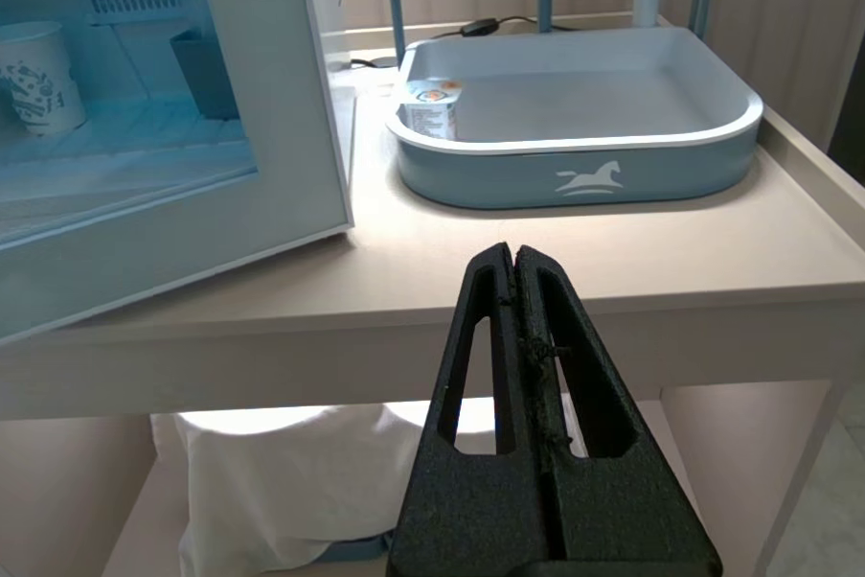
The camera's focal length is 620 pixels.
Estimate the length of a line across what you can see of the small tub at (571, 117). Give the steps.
Actual size ~ 32.5 cm
Edge pixels: (390, 127), (763, 107)
Size in pixels = sqrt((763 - 390)**2 + (127 - 107)**2) = 374 px
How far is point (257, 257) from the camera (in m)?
0.479
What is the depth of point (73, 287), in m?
0.432
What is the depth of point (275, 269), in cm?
48.0
